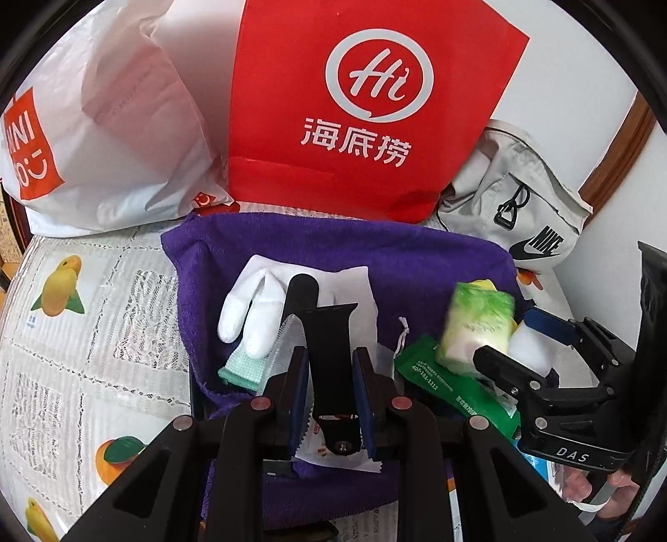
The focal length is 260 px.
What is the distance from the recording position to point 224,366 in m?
0.143

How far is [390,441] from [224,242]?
16.4cm

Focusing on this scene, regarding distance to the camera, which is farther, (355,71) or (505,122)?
(505,122)

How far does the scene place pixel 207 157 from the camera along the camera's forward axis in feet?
0.660

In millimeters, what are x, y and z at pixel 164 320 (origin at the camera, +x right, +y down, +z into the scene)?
(-122, 23, 160)

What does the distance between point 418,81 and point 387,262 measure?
0.169 m

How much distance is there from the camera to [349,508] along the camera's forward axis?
10.2 centimetres

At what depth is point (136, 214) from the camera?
0.163 meters

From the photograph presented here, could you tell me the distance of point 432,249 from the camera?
0.252 m

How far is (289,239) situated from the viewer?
19.6 cm

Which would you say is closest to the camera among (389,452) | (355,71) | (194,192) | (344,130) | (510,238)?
(389,452)

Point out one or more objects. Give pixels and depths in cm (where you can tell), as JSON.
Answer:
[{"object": "purple towel", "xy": [375, 259], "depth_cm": 23.6}, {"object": "black strap", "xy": [321, 316], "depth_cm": 12.9}, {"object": "white plastic bag", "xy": [104, 124]}, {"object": "tissue pack", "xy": [475, 329]}, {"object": "fruit-print tablecloth", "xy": [84, 333]}, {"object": "white glove", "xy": [254, 304], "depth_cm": 15.8}]

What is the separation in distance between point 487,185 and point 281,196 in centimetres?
24.2

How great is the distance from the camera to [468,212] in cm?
27.9

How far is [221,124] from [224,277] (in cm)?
15.2

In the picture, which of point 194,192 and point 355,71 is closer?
point 355,71

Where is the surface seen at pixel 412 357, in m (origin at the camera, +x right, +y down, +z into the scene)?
(0.064, 0.052, 0.184)

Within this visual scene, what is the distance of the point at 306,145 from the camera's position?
195mm
